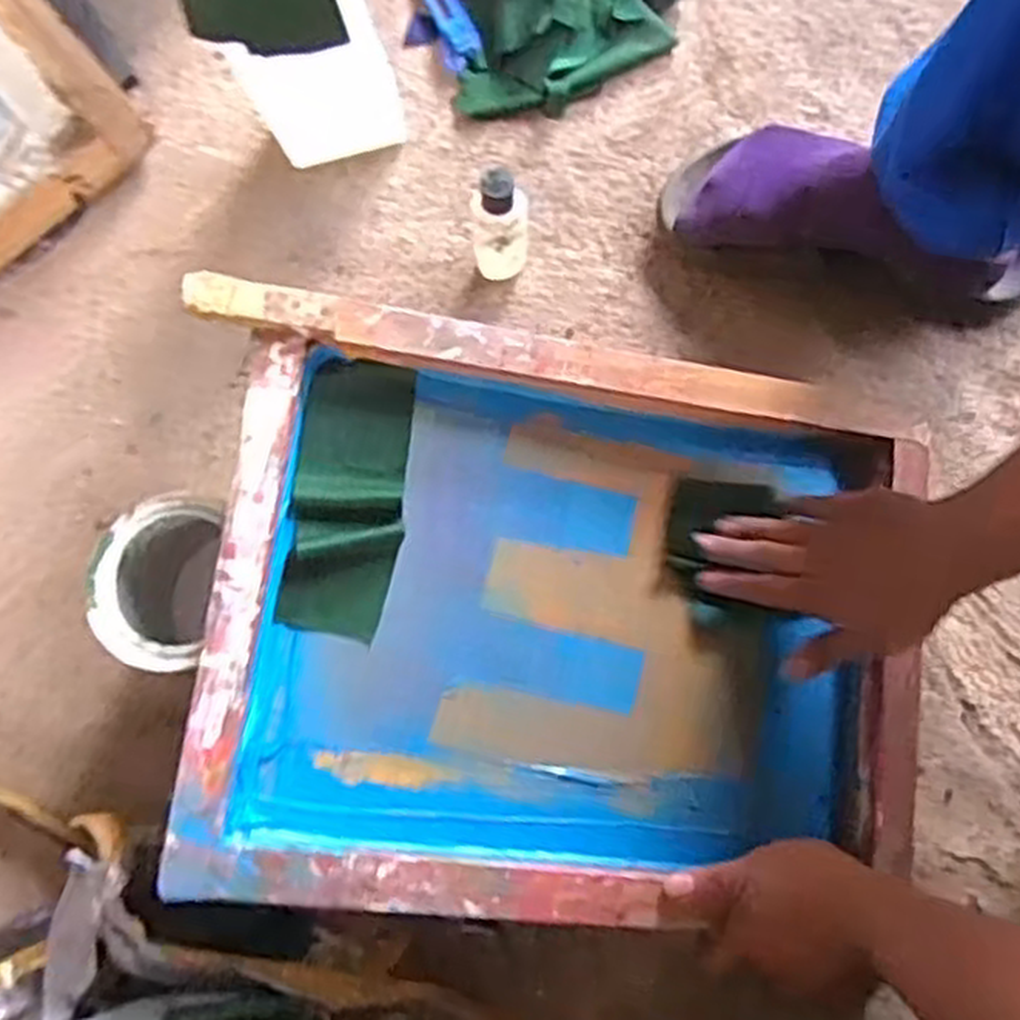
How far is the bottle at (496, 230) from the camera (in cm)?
75.5
